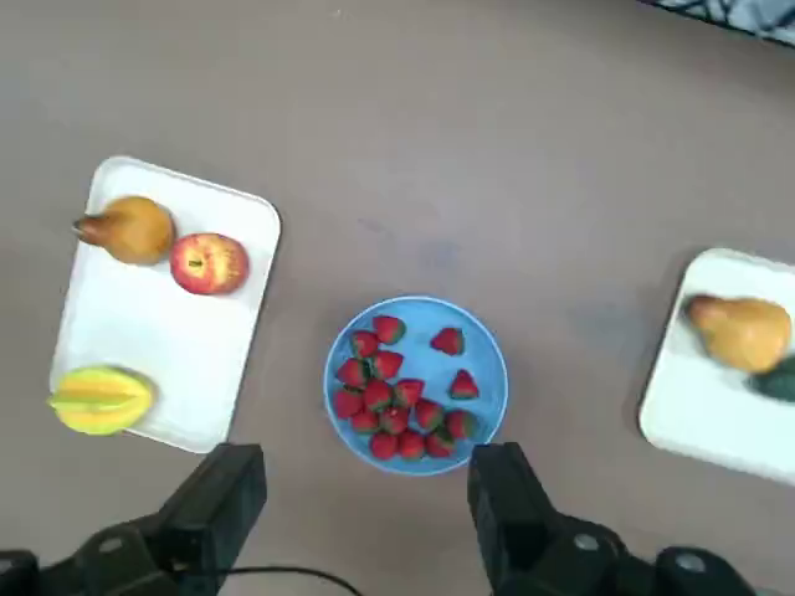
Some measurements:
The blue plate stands 21 millimeters high.
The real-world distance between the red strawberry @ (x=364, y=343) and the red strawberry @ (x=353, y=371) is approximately 34 millimeters.
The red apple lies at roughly 487 millimeters from the camera.
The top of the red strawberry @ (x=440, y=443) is 30 millimeters above the work surface.
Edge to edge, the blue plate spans 198 millimeters.
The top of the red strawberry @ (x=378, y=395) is 32 millimeters above the work surface.
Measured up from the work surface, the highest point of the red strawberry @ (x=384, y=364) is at 32 millimeters.
